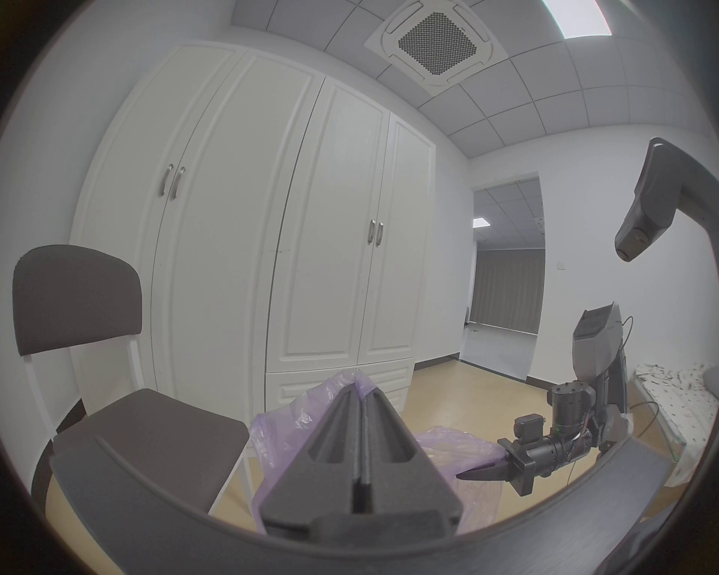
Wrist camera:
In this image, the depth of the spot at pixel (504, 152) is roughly 1887 millimetres.
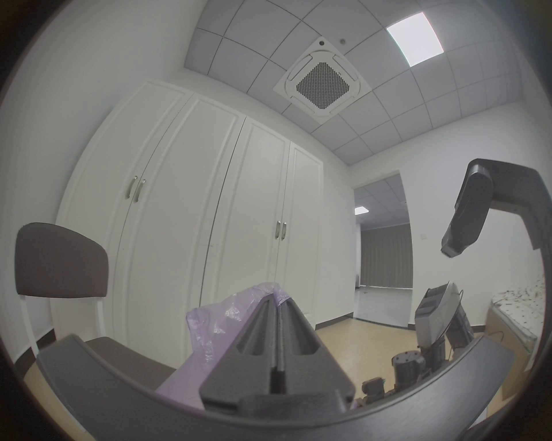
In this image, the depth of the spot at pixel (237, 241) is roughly 750 millimetres.
